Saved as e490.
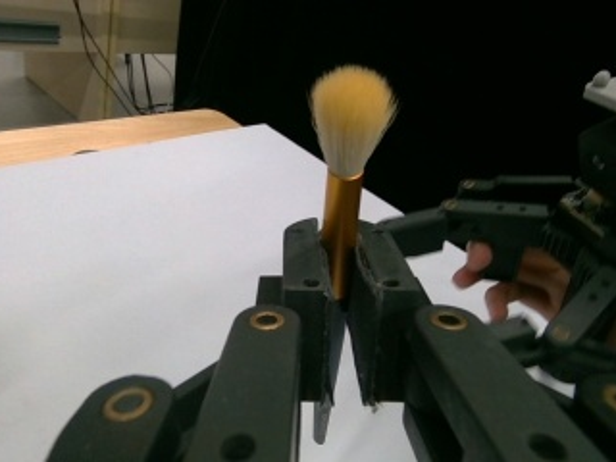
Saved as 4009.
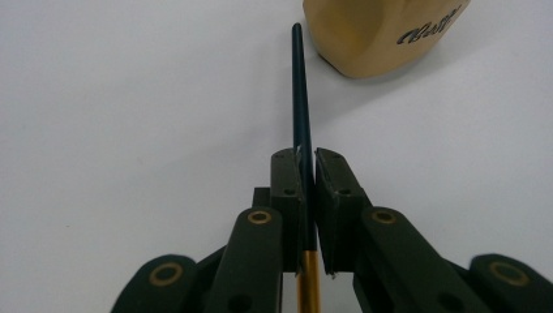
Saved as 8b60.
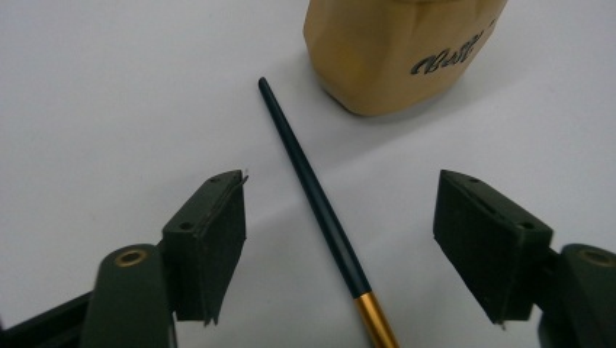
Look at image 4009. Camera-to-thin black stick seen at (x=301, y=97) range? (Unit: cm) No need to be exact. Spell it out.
eleven centimetres

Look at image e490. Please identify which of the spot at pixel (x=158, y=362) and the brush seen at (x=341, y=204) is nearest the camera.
the brush seen at (x=341, y=204)

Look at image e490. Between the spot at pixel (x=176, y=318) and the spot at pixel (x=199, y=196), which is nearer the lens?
the spot at pixel (x=176, y=318)

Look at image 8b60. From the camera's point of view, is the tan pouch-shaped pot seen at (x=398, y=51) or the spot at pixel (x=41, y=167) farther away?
the spot at pixel (x=41, y=167)

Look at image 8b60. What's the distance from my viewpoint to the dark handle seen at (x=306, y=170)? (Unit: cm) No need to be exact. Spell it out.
fourteen centimetres

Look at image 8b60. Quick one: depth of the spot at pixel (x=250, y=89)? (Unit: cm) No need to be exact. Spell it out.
sixteen centimetres

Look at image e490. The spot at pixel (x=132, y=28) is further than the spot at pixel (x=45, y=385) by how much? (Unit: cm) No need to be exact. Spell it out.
one hundred twenty-six centimetres

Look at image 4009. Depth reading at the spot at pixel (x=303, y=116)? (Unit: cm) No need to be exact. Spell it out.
ten centimetres

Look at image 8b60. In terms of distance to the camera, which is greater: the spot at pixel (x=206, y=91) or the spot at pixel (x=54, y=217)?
the spot at pixel (x=206, y=91)

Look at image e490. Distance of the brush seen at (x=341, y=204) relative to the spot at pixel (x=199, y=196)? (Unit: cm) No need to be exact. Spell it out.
thirty-four centimetres

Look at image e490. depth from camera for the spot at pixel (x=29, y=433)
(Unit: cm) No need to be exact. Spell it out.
twenty centimetres

